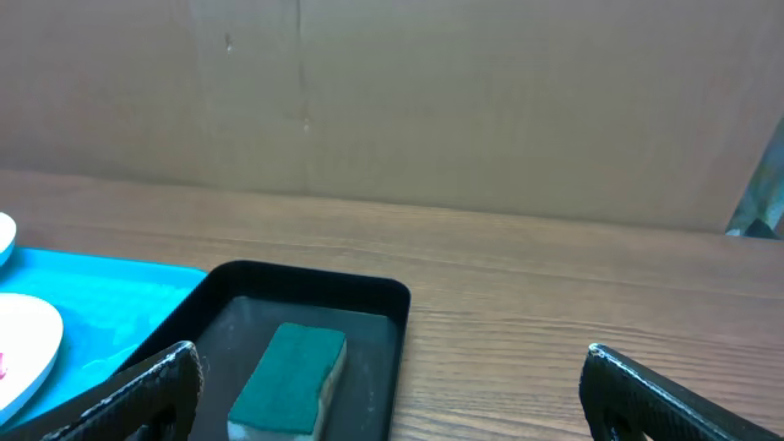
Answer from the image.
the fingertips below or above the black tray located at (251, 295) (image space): below
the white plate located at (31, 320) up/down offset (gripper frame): down 14.9 centimetres
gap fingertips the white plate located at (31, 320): 39.6 centimetres
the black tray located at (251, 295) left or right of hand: left
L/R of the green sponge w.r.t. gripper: left
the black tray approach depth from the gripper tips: 25.4 centimetres
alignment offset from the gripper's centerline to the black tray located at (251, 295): left 13.7 centimetres; down 16.2 centimetres
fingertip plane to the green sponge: 11.0 centimetres
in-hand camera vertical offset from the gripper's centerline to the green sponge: down 14.4 centimetres
